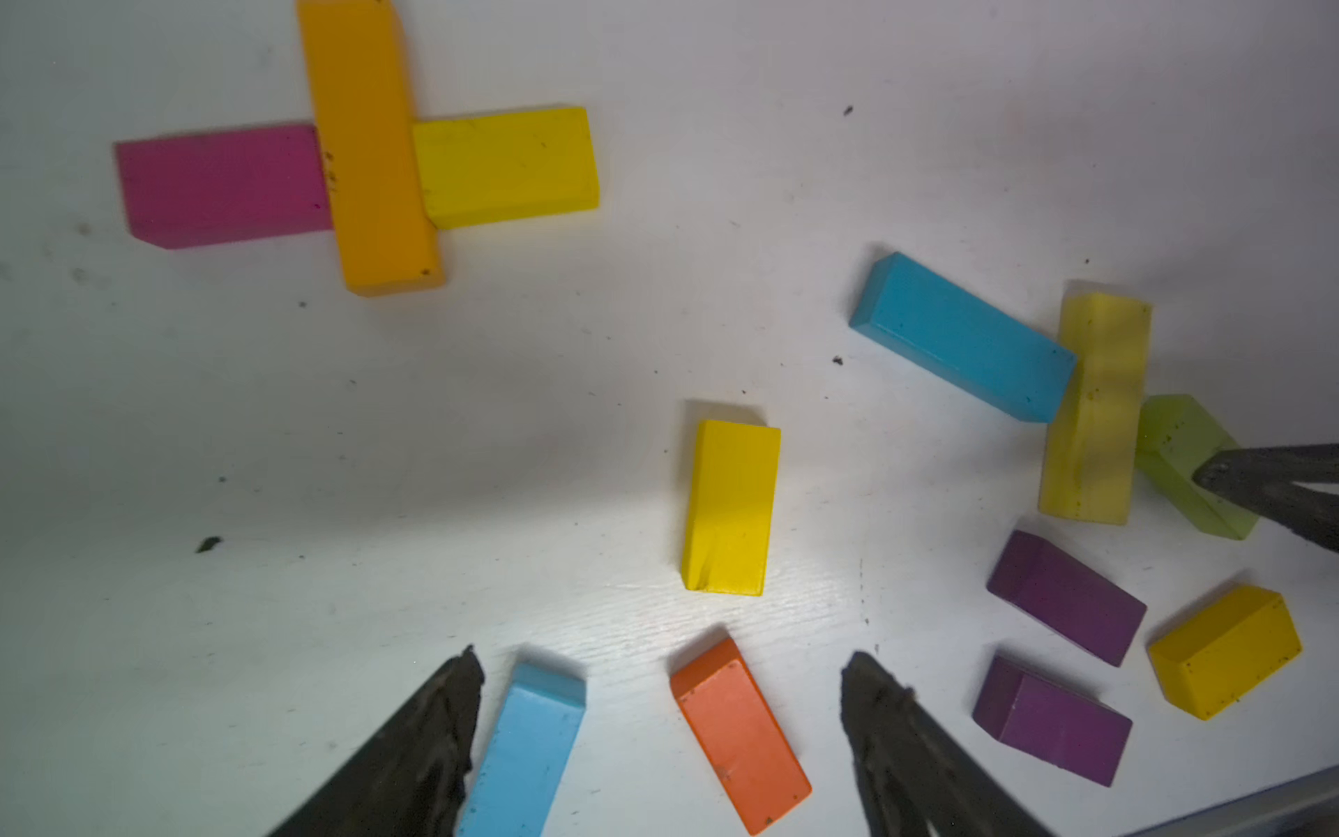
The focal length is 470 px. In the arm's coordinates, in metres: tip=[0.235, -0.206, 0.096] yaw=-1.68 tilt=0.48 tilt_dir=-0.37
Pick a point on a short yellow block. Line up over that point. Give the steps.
Short yellow block: at (729, 507)
Going straight down, the gripper lands at: (632, 548)
Gap right in the image: about 0.035 m
Gap up in the image: about 0.017 m
Image right, in the arm's axes = (cos(yaw), sin(yaw)) = (cos(-1.68), sin(-1.68)) = (-0.109, -0.994)
Image up, in the arm's axes = (-sin(yaw), cos(yaw)) = (0.994, -0.109)
Move = gap right * image right + gap up * image up = 0.035 * (-0.109, -0.994) + 0.017 * (0.994, -0.109) = (0.013, -0.037) m
Goal = tip + move = (0.235, -0.206) + (0.013, -0.037) = (0.248, -0.243) m
Length of the move = sqrt(0.013^2 + (-0.037)^2) = 0.039 m
Lined up before moving (within 0.02 m)? 0.039 >= 0.02, so no
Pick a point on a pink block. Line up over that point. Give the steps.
Pink block: at (218, 183)
Going straight down, the gripper lands at: (632, 548)
Gap right in the image: about -0.134 m
Gap up in the image: about 0.121 m
Image right, in the arm's axes = (cos(yaw), sin(yaw)) = (cos(-1.68), sin(-1.68)) = (-0.109, -0.994)
Image up, in the arm's axes = (-sin(yaw), cos(yaw)) = (0.994, -0.109)
Move = gap right * image right + gap up * image up = -0.134 * (-0.109, -0.994) + 0.121 * (0.994, -0.109) = (0.135, 0.120) m
Goal = tip + move = (0.235, -0.206) + (0.135, 0.120) = (0.370, -0.086) m
Length of the move = sqrt(0.135^2 + 0.120^2) = 0.181 m
Lined up before moving (within 0.02 m)? 0.181 >= 0.02, so no
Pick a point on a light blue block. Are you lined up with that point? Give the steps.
Light blue block: at (524, 754)
Going straight down, the gripper lands at: (632, 548)
Gap right in the image: about -0.039 m
Gap up in the image: about -0.065 m
Image right, in the arm's axes = (cos(yaw), sin(yaw)) = (cos(-1.68), sin(-1.68)) = (-0.109, -0.994)
Image up, in the arm's axes = (-sin(yaw), cos(yaw)) = (0.994, -0.109)
Move = gap right * image right + gap up * image up = -0.039 * (-0.109, -0.994) + (-0.065) * (0.994, -0.109) = (-0.060, 0.046) m
Goal = tip + move = (0.235, -0.206) + (-0.060, 0.046) = (0.175, -0.160) m
Length of the move = sqrt((-0.060)^2 + 0.046^2) = 0.076 m
Lined up (within 0.02 m)? 0.076 >= 0.02, so no
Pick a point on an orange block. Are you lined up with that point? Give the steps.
Orange block: at (739, 736)
Going straight down, the gripper lands at: (632, 548)
Gap right in the image: about 0.039 m
Gap up in the image: about -0.066 m
Image right, in the arm's axes = (cos(yaw), sin(yaw)) = (cos(-1.68), sin(-1.68)) = (-0.109, -0.994)
Image up, in the arm's axes = (-sin(yaw), cos(yaw)) = (0.994, -0.109)
Move = gap right * image right + gap up * image up = 0.039 * (-0.109, -0.994) + (-0.066) * (0.994, -0.109) = (-0.070, -0.032) m
Goal = tip + move = (0.235, -0.206) + (-0.070, -0.032) = (0.165, -0.238) m
Length of the move = sqrt((-0.070)^2 + (-0.032)^2) = 0.077 m
Lined up (within 0.02 m)? 0.077 >= 0.02, so no
